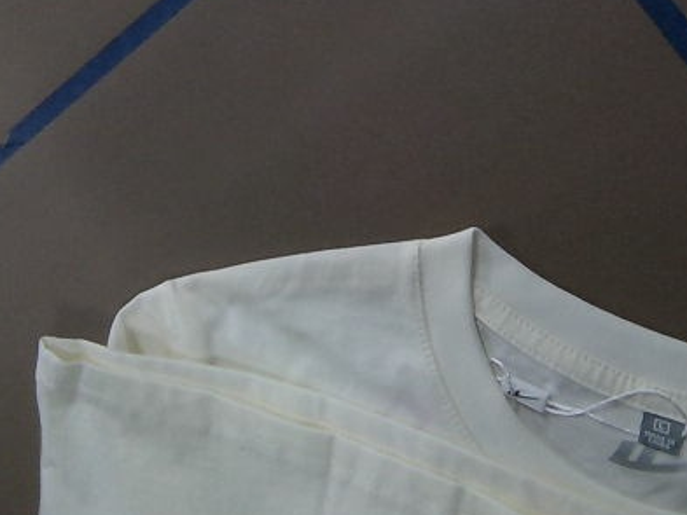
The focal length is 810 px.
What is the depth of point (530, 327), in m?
0.302
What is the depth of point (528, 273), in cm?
30.3
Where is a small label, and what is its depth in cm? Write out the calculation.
Location: (663, 435)
Edges: (641, 427), (684, 440)
Span in pixels = √((684 - 641)² + (440 - 427)²) = 45 px
Real span ≈ 1.5 cm
Distance = focal length · real span / span in pixels = 810 · 1.5 / 45 = 27.0 cm
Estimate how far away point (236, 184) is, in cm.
33.6
